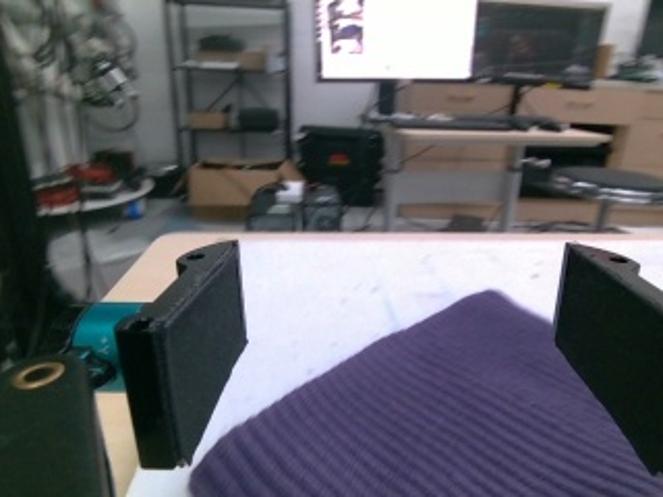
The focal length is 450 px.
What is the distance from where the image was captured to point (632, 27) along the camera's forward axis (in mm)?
2633

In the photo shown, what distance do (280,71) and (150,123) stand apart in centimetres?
97.9

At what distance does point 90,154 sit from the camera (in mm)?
2886

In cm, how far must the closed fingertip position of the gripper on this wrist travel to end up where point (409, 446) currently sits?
10.9

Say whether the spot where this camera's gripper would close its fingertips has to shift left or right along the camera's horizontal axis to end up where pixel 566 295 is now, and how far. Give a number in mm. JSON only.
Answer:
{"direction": "right", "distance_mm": 46}

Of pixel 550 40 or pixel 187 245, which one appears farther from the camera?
pixel 550 40

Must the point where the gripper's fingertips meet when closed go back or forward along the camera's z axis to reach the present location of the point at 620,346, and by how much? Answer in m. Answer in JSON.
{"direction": "back", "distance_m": 0.028}

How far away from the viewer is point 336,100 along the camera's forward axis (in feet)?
9.923

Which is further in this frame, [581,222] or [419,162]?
[581,222]

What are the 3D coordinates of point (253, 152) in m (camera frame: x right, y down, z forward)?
(-0.529, -0.664, 3.118)

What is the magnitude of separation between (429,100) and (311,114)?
91.0 centimetres

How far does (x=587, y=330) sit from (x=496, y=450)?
0.107 m

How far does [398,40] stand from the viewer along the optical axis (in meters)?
1.635

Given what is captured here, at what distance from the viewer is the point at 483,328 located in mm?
265

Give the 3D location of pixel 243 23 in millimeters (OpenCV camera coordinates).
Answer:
(-570, -1469, 2941)

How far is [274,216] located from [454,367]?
4.425ft

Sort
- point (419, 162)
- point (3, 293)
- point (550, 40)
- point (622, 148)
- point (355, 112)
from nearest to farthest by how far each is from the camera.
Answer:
1. point (3, 293)
2. point (550, 40)
3. point (419, 162)
4. point (622, 148)
5. point (355, 112)

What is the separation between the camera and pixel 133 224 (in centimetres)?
249.5

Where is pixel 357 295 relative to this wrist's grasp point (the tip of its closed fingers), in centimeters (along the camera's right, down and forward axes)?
(0.4, 3.0, 24.0)

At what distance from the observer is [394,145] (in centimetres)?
183.2

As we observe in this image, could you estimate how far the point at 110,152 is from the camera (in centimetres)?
286.4

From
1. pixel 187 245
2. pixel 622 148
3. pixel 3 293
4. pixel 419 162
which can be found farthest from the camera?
pixel 622 148

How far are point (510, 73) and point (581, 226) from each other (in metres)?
1.235

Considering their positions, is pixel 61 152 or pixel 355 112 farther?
pixel 355 112

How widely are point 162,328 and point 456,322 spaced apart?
8.96 inches

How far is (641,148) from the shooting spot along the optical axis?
8.161 feet

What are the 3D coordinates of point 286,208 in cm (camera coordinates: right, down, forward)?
(-15.2, -14.1, 157.4)
